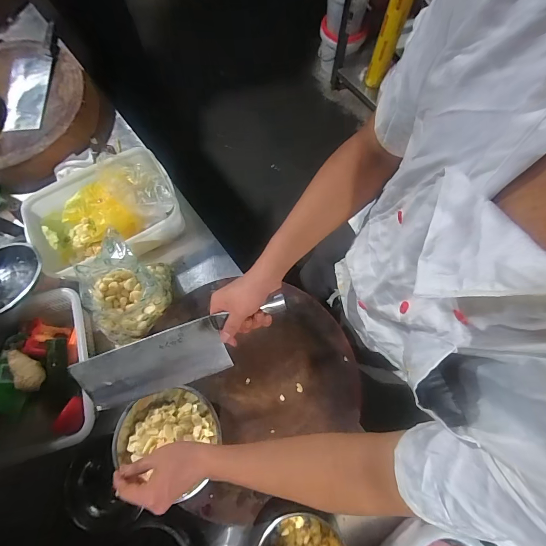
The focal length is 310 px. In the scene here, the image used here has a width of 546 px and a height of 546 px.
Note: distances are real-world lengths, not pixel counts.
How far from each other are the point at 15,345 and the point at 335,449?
0.650 m

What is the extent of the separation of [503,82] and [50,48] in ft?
3.880

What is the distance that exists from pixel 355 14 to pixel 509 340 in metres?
1.951

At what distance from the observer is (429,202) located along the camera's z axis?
10.54 inches

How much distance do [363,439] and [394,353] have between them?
0.113m

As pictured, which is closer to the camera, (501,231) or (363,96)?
(501,231)

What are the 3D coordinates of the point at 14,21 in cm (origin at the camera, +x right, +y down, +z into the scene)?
(-93.1, -90.9, 112.6)

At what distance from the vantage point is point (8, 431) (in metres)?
0.607

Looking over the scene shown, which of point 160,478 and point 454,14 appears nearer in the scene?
point 454,14

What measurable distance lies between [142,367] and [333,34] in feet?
6.610

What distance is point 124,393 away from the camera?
500 millimetres

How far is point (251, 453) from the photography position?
0.429 metres

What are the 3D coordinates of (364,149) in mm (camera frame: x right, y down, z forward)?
(122, -164, 413)

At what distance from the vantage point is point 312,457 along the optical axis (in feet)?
1.274

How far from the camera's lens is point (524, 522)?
0.212m

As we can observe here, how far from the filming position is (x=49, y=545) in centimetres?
61.7

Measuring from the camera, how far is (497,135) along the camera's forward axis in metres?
0.203

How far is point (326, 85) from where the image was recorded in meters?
1.894

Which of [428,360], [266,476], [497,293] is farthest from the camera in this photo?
[266,476]

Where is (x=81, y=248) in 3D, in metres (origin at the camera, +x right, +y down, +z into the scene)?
(-0.460, -0.060, 0.751)

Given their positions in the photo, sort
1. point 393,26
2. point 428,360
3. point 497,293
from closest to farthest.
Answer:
point 497,293 → point 428,360 → point 393,26

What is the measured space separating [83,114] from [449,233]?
1025 mm
